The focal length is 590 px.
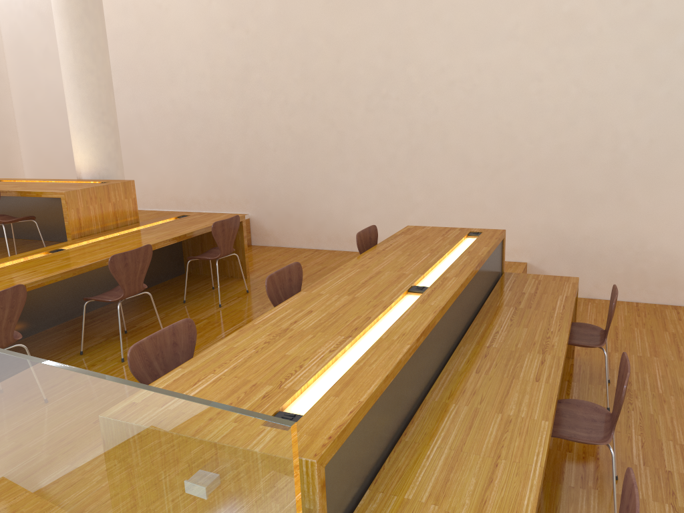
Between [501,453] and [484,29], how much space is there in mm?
4404

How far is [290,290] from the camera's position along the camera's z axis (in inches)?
128

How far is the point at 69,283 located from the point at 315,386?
3.27m

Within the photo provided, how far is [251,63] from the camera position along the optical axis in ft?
21.3

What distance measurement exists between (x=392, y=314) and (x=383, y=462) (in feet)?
2.55

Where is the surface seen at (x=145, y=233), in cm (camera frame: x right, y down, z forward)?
(-159, -19, 480)

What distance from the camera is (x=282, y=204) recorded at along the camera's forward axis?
675 centimetres

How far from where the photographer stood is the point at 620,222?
5361 mm

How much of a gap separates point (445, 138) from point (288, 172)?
1803mm

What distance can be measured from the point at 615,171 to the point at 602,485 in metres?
3.26

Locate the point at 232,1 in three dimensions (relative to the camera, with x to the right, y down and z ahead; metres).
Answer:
(-1.19, -2.76, 6.41)

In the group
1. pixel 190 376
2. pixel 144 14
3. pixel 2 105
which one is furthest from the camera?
pixel 2 105

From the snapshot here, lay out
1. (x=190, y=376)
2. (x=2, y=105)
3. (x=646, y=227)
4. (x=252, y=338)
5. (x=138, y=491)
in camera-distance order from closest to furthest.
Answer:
(x=138, y=491)
(x=190, y=376)
(x=252, y=338)
(x=646, y=227)
(x=2, y=105)

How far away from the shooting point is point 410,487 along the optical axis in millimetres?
1951

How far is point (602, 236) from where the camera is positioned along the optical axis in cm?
545

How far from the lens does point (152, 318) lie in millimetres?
4587

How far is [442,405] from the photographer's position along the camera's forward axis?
2.48m

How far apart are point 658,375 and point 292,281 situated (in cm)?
261

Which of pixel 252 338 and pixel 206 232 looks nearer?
pixel 252 338

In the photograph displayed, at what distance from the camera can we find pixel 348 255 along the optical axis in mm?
6344

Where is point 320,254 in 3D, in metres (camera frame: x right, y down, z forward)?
(-0.23, -0.03, 6.45)

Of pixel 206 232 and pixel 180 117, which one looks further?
pixel 180 117

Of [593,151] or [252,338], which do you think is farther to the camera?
[593,151]
